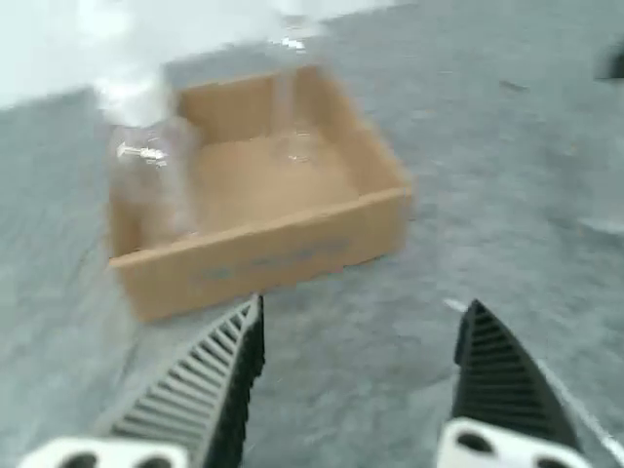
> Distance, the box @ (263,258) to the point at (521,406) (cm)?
19.6
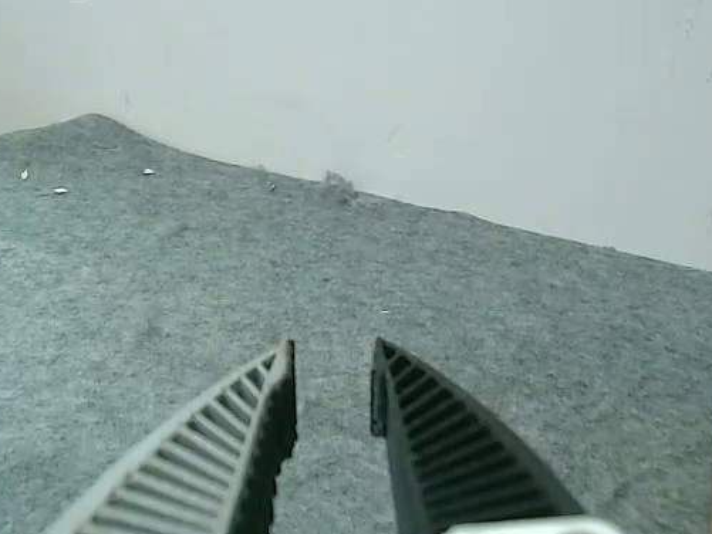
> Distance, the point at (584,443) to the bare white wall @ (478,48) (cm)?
28.6
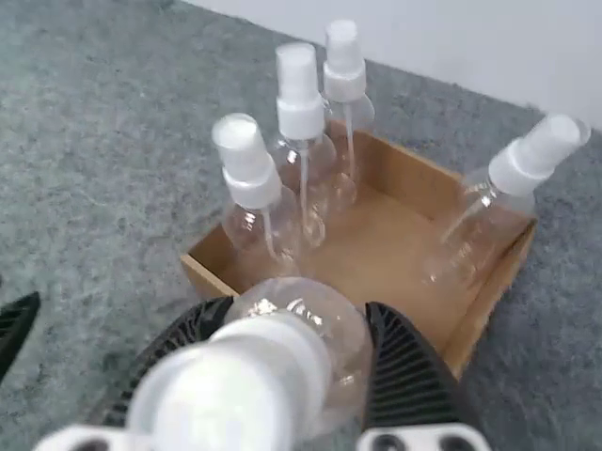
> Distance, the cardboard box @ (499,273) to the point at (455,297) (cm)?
3.9
